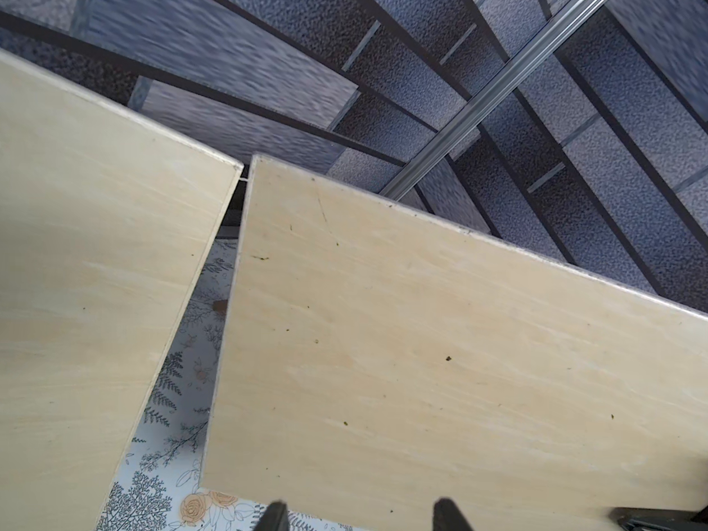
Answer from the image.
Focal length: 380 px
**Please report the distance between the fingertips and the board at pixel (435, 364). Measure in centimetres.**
18.2 centimetres

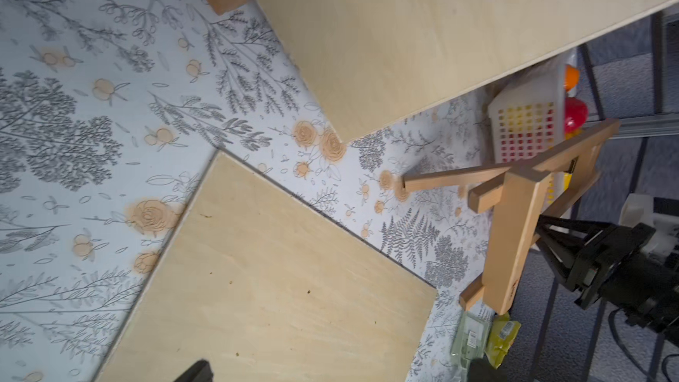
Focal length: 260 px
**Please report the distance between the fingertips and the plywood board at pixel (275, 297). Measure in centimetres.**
22.7 centimetres

